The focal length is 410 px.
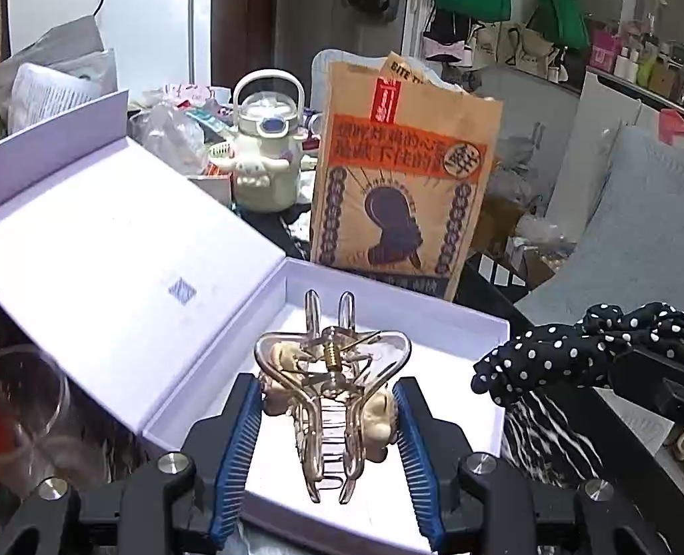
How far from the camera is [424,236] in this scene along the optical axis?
37.6cm

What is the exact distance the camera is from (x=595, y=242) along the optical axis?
2.518 feet

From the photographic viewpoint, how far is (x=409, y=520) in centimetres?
24.9

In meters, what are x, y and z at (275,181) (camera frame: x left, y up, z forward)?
(0.085, 0.124, 0.516)

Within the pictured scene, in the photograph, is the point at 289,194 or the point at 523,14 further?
the point at 523,14

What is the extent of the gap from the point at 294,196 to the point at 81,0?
72.4 centimetres

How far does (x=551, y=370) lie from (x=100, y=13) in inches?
40.62

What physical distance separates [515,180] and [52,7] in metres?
1.948

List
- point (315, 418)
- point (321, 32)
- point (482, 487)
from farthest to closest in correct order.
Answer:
point (321, 32) > point (315, 418) > point (482, 487)

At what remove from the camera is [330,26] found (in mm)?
2480

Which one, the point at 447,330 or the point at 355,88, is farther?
the point at 447,330

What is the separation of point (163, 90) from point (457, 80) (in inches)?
64.72

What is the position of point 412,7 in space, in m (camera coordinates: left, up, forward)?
(-0.349, 1.279, 1.620)

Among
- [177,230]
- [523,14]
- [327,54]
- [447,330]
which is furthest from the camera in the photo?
[523,14]

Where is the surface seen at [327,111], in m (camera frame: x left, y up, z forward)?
(0.010, 0.132, 0.307)

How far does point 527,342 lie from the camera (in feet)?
0.484

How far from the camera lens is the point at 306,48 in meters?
2.892

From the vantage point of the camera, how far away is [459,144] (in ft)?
1.056

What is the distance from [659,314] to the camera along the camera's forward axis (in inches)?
4.41

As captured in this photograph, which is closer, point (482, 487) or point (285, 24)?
point (482, 487)

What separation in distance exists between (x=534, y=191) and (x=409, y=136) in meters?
1.800

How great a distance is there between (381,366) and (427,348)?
0.925ft

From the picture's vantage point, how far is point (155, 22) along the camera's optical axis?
749mm
